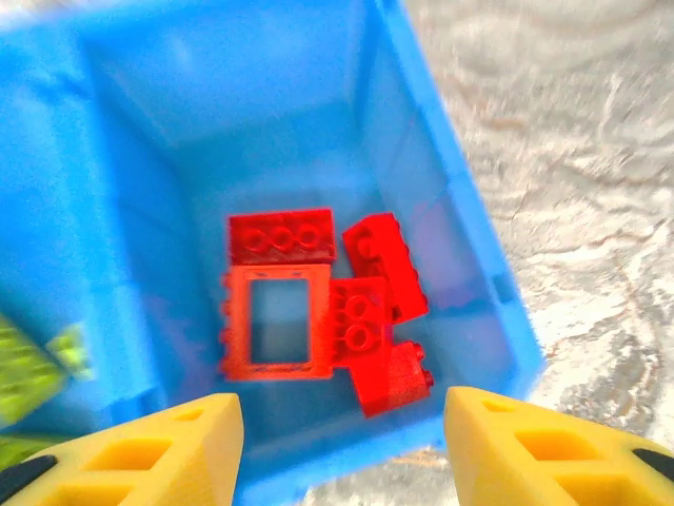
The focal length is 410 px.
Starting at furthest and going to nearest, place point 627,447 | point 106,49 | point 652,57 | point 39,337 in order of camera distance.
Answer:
point 652,57
point 39,337
point 106,49
point 627,447

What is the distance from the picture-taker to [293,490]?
0.195 meters

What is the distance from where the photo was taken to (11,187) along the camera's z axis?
260 mm

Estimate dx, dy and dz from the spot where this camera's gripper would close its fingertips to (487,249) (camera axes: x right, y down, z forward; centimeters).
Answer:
(5.7, -3.7, 6.8)

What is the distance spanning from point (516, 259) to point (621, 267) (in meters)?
0.073

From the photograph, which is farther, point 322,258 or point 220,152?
point 220,152

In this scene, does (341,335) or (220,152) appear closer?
(341,335)

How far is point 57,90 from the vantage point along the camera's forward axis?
168mm

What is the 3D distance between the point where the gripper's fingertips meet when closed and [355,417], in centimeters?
15.8

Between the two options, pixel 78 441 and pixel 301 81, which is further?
pixel 301 81

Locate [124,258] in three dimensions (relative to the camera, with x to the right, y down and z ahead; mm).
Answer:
(-83, 2, 160)

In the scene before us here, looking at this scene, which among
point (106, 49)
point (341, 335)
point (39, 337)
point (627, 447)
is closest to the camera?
point (627, 447)

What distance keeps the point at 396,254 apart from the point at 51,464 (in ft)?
0.647

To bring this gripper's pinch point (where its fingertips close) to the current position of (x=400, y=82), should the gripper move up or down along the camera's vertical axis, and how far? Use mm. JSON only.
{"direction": "up", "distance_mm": 112}

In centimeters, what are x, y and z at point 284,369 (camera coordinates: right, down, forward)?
(-3.0, 6.4, 22.8)

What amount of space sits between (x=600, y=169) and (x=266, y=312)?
9.95 inches

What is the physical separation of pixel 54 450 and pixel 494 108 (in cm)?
31.2

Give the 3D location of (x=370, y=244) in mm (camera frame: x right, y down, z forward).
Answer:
(19, -6, 244)

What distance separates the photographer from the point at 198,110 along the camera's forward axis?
247 millimetres

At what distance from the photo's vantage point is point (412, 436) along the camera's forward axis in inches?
7.91

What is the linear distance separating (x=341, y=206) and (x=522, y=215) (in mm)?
125

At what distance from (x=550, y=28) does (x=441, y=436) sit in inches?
11.94

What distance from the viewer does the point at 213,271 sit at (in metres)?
0.266

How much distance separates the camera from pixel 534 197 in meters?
0.284

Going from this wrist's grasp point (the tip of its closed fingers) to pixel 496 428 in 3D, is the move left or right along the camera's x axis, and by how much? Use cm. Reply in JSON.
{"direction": "right", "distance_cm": 2.6}

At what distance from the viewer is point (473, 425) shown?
7.5 centimetres

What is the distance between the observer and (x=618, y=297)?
0.896ft
